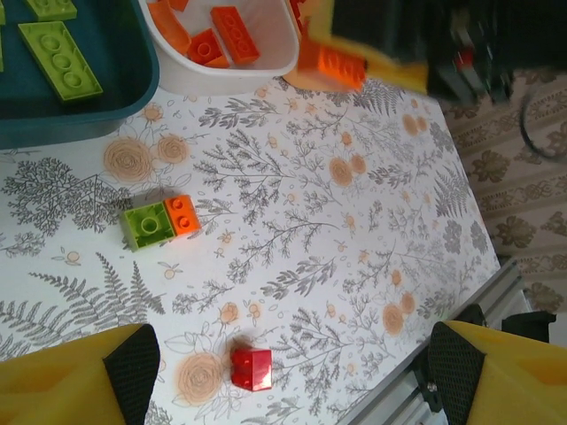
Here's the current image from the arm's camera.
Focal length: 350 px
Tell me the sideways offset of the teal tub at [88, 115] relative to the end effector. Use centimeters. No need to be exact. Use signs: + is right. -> -13
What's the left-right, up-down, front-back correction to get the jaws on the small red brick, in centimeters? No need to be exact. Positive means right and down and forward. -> -3, 17, 13
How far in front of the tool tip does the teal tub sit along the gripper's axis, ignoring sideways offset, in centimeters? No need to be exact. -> 16
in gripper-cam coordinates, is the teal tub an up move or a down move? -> up
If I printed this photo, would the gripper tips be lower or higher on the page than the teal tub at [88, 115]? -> lower
